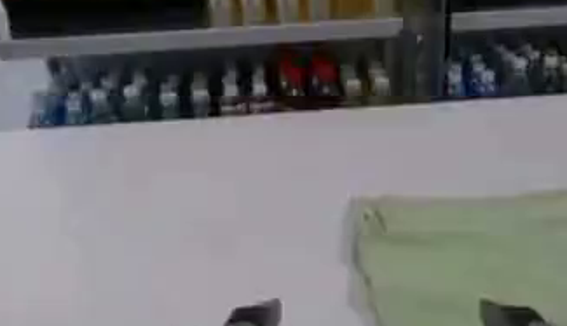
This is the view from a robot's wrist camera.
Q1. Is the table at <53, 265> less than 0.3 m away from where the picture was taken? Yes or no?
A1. no

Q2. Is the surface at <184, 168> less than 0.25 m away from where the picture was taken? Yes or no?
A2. no

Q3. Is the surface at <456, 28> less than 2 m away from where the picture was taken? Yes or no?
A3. yes

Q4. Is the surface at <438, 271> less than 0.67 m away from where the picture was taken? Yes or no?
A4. yes

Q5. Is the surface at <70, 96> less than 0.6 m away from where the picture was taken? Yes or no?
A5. no

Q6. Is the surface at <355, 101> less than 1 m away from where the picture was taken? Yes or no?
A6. no

